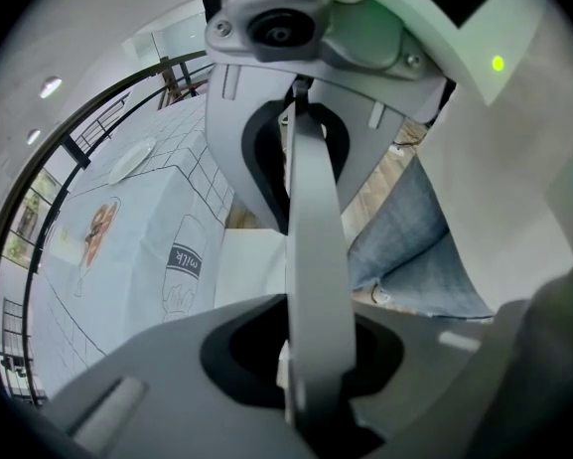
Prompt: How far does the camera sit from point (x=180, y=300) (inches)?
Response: It's about 8.2 in away.

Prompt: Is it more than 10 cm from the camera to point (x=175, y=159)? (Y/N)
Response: Y

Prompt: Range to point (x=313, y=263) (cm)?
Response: 6.2 cm, roughly.

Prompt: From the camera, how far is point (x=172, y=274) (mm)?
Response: Looks like 200 mm.

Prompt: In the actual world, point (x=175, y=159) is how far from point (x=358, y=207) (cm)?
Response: Estimated: 106.9 cm.

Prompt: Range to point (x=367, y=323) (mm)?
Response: Its depth is about 62 mm.

